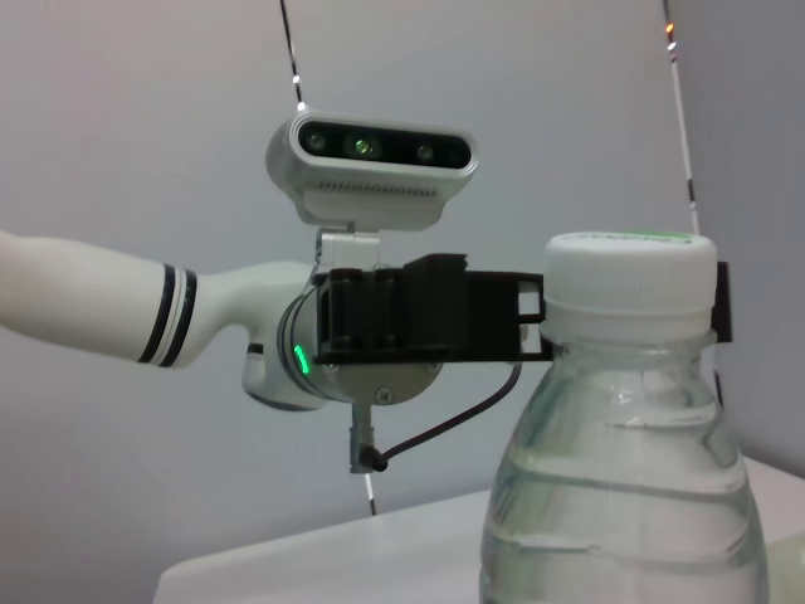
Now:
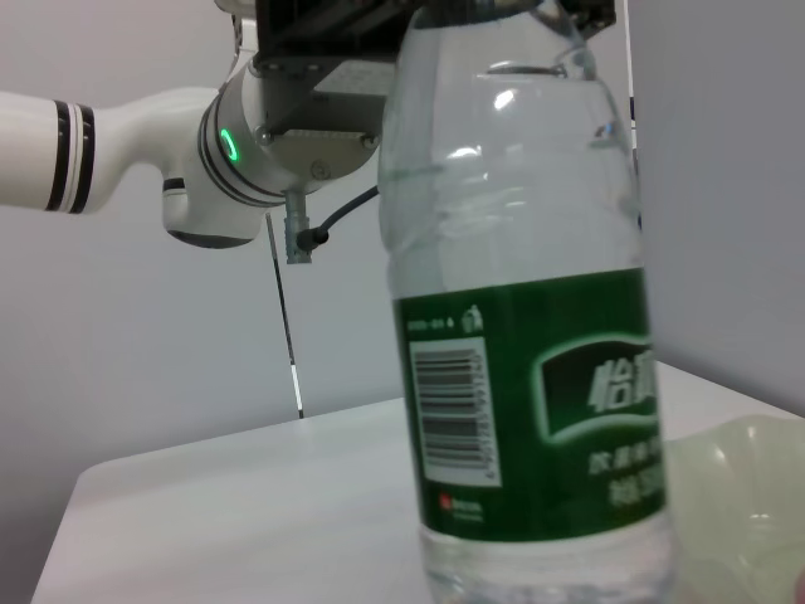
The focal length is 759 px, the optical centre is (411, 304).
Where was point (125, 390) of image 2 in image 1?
[201, 490]
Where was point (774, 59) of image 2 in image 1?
out of view
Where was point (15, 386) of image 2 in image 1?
[99, 488]
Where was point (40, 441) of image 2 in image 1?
[121, 542]
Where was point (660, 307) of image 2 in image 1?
[736, 397]
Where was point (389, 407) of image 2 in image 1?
[459, 504]
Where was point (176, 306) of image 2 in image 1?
[251, 406]
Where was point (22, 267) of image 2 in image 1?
[108, 373]
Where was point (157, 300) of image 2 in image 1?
[233, 401]
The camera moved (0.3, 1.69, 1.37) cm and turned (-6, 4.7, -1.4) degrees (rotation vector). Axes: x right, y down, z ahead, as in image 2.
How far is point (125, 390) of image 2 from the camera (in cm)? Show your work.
Same point in image 1: (201, 490)
Lens distortion: small
Corrected for the turn = (201, 490) rotated by (6, -4.7, 1.4) degrees = (134, 405)
Disparity in y = 405 − 390 = 15 px
Pixels from centre = 405 − 304 = 101 px
Depth = (focal length × move down − pixels from centre × move ahead) ÷ disparity = (759 × 1.69 − 101 × 1.37) ÷ 15 = (1282.71 − 138.37) ÷ 15 = 1144.34 ÷ 15 = 76.3 cm
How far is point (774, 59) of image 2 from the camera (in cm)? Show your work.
Same point in image 1: out of view, so can't triangulate
Depth by eye ≈ 61.2 cm
